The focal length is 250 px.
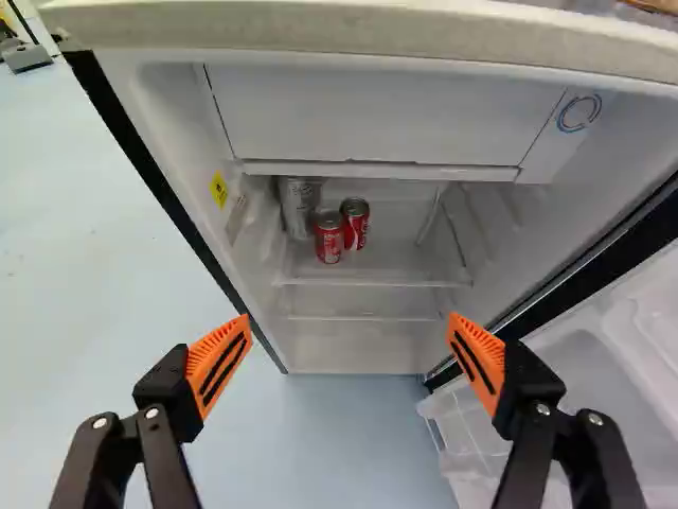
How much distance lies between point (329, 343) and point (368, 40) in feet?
2.467

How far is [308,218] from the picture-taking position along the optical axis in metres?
0.515

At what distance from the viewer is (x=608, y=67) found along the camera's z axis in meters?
0.144

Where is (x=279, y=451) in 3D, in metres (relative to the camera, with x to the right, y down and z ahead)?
(-0.180, 0.478, 0.646)

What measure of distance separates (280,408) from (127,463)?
684 mm

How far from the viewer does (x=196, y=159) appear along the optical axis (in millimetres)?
232

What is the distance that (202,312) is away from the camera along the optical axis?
860 millimetres

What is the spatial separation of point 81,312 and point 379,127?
45.36 inches

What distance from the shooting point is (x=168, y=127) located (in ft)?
0.637

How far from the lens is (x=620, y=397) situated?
22.2 centimetres

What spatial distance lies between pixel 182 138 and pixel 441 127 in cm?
24.1

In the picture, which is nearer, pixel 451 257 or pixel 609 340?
pixel 609 340

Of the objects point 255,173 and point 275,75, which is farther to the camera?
point 255,173

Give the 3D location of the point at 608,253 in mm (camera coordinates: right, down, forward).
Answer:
(264, -11, 252)

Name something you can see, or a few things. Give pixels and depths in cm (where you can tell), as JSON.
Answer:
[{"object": "red cans", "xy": [328, 242], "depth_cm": 47.5}, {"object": "flat see-through fridge shelf", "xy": [398, 268]}]

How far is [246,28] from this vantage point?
13.1cm

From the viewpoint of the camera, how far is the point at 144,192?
3.997 feet

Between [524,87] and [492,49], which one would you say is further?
[524,87]
